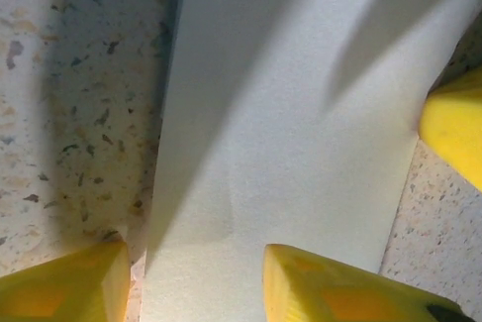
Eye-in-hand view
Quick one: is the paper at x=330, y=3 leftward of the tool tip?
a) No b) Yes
a) No
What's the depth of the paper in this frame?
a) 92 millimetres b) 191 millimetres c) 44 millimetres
a) 92 millimetres
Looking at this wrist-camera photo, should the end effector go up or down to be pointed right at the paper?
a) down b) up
b) up
